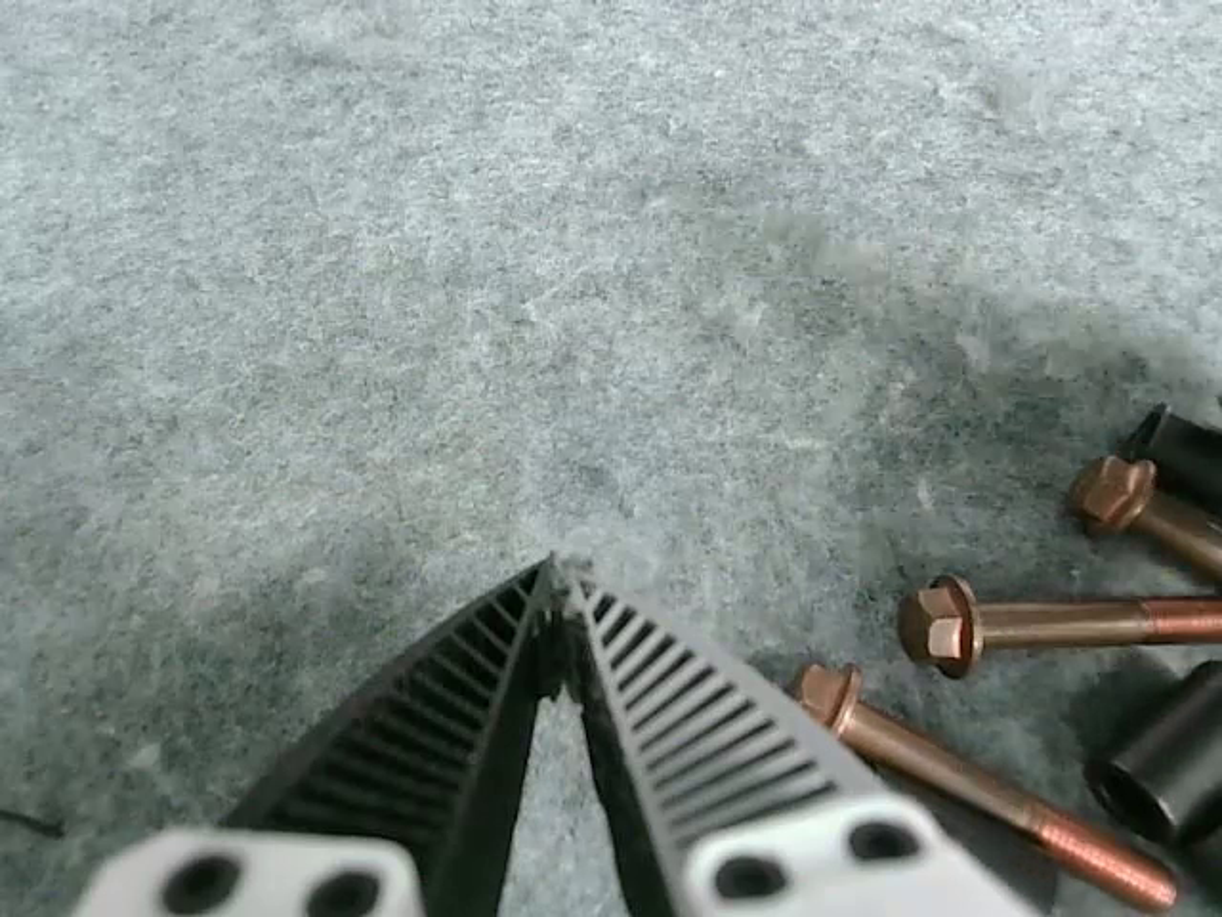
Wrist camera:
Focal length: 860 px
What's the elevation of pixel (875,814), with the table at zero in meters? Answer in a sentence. Its height is 0.089 metres.
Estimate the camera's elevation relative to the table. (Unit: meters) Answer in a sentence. It's 0.170 metres up.
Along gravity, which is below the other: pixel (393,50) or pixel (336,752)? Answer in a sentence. It's pixel (393,50).
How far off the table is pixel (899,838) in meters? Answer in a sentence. It's 0.089 metres up.
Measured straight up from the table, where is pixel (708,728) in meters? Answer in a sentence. It's 0.074 metres up.
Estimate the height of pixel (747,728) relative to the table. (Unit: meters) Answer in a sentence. Its height is 0.076 metres.
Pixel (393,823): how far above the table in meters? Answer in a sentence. It's 0.082 metres up.
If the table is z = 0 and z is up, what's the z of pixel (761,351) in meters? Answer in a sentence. It's 0.000 metres up.
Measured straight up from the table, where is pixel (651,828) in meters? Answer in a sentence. Its height is 0.083 metres.
